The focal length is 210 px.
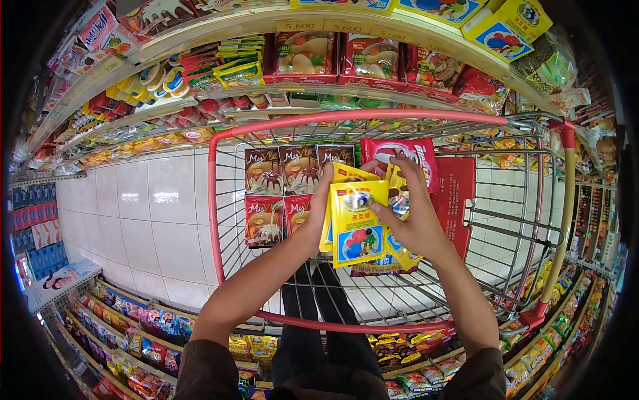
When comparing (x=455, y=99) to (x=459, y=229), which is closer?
(x=455, y=99)

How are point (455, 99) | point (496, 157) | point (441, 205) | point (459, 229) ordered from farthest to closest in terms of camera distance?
point (496, 157) > point (441, 205) > point (459, 229) > point (455, 99)

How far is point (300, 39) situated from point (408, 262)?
556 millimetres

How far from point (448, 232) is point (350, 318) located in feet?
1.801

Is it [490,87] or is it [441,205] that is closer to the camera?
[490,87]

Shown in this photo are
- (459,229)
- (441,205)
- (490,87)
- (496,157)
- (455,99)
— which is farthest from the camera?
(496,157)

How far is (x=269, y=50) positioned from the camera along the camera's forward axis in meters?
0.321

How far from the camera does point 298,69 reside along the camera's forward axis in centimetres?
33.6

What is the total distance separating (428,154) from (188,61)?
1.910 ft

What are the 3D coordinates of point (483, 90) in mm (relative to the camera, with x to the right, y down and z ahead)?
(340, -224, 287)

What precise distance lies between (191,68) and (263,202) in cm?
34.7

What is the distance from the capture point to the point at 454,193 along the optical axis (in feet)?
1.329

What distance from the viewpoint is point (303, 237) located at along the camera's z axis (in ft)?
1.024

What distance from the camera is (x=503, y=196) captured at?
4.107 ft

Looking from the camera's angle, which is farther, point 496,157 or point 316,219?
point 496,157

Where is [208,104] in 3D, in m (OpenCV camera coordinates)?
(-0.311, -0.251, 0.456)

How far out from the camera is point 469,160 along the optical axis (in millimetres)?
362

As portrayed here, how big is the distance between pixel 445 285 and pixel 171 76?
627 millimetres

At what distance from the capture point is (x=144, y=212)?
1.044m

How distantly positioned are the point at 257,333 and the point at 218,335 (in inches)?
39.25

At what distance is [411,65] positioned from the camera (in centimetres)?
31.0

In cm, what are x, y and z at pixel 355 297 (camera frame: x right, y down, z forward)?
(21.4, 64.9, 118.6)

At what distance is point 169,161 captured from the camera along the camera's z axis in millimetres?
981
